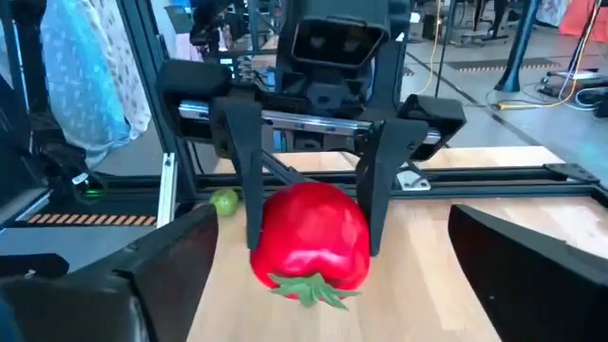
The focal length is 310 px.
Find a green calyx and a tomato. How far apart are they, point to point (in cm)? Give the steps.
Green calyx: at (313, 290), depth ≈ 13.9 cm
Tomato: at (309, 260), depth ≈ 14.0 cm
Difference in the image plane ≈ 1.3 cm
Depth difference = 14.0 - 13.9 = 0.1 cm
Distance = √(difference in the image plane² + depth difference²) = √(1.3² + 0.1²) = 1.3 cm
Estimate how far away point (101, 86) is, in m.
2.797
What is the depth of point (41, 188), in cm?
56.5
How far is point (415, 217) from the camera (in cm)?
52.2
